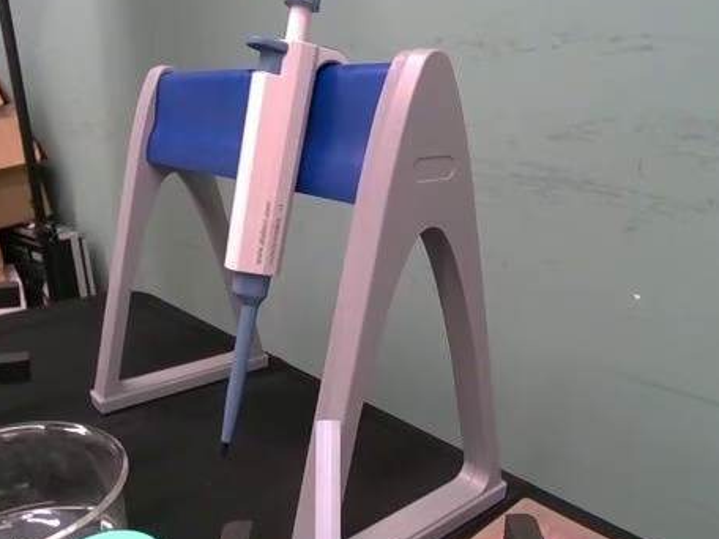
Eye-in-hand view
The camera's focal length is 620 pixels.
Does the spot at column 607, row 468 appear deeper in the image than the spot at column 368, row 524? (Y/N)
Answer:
Y
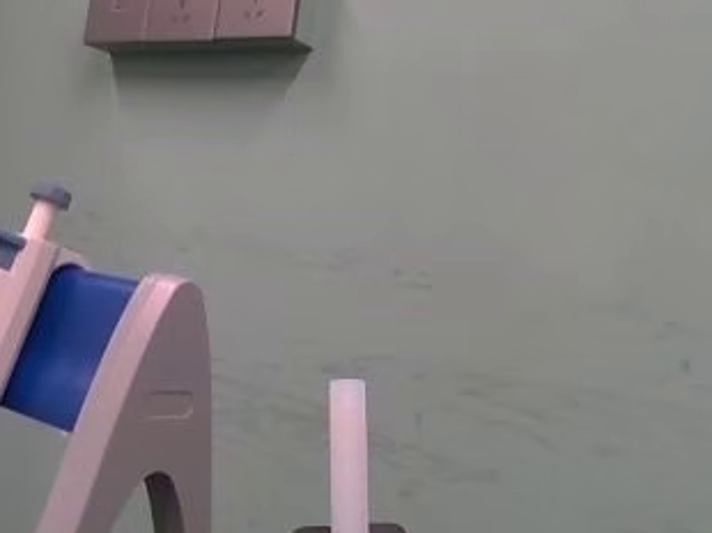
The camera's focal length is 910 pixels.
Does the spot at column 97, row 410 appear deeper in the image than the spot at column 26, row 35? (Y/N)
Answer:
N
